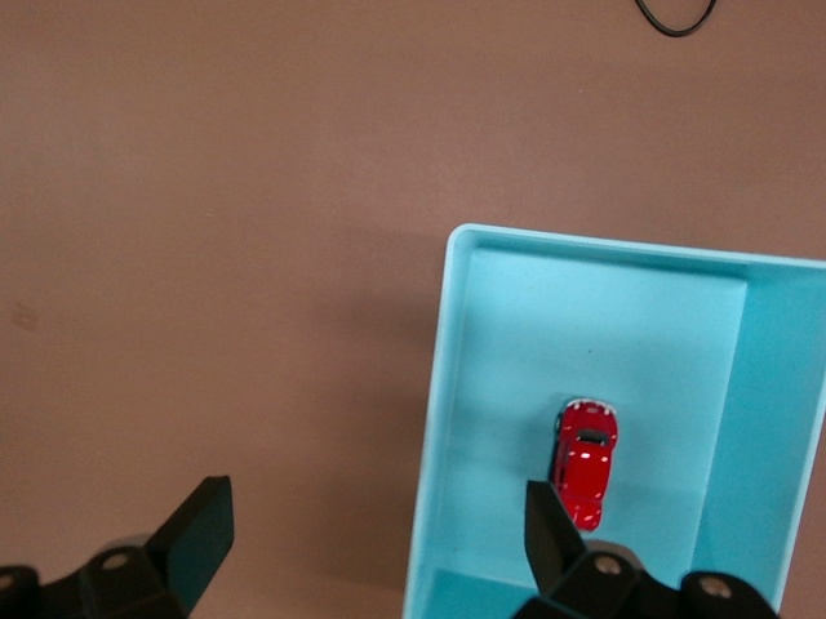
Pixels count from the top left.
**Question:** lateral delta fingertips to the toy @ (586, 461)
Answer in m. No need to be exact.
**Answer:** 0.15 to the right

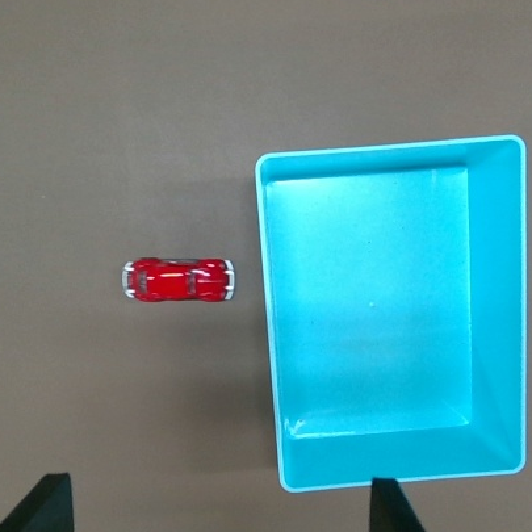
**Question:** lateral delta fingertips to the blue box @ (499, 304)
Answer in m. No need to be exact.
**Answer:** 0.25 to the right

